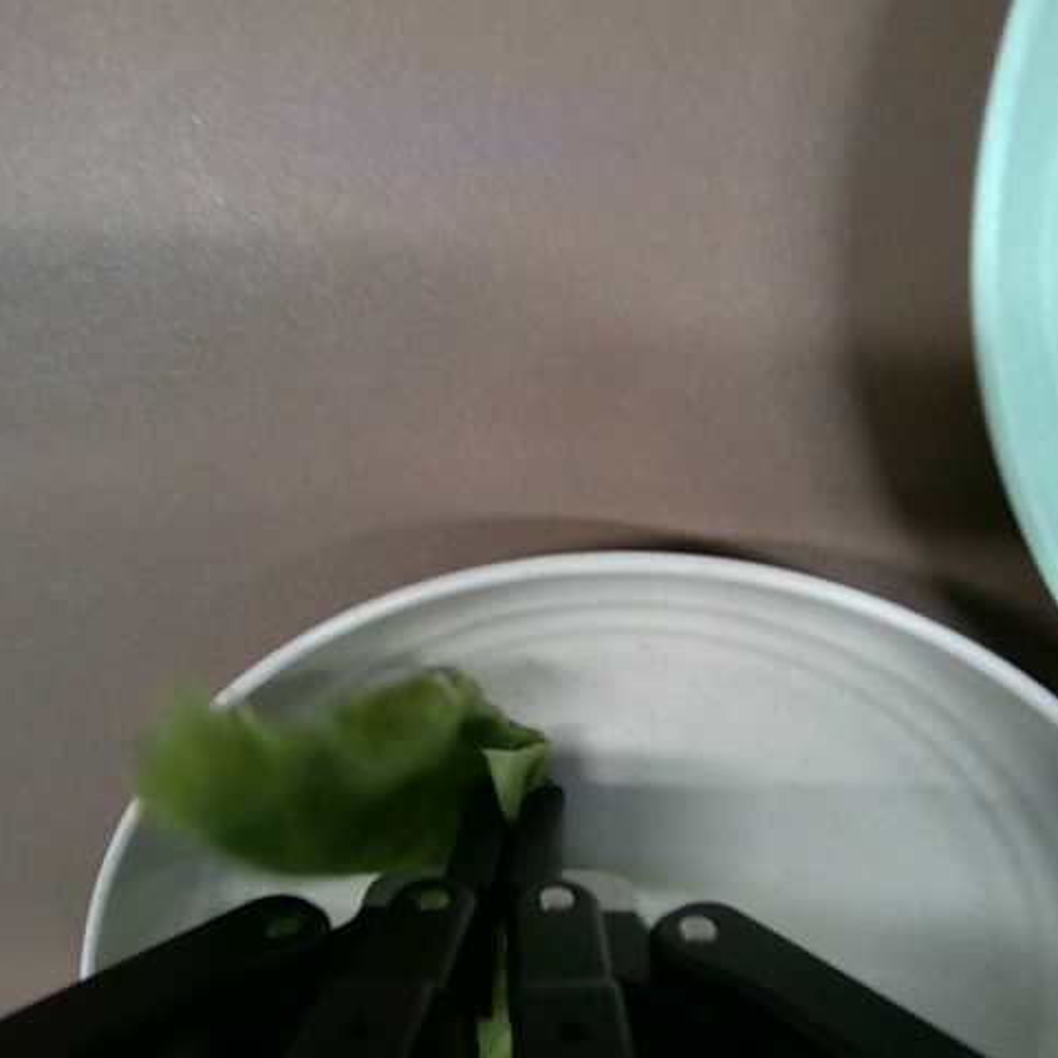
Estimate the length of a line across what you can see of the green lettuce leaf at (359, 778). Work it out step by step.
True size ≈ 6.4 cm
Endpoints: (148, 807), (548, 753)
Size in the image = √((548 − 148)² + (807 − 753)²) = 404 px
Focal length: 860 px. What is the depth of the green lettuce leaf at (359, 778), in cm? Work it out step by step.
Distance from the camera = focal length × true size / size in the image = 860 × 6.4 / 404 = 13.6 cm
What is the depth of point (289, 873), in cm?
13.6
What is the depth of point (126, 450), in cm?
15.2
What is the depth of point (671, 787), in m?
0.15
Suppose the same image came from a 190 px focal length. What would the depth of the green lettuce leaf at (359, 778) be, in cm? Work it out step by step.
Distance from the camera = focal length × true size / size in the image = 190 × 6.4 / 404 = 3.0 cm
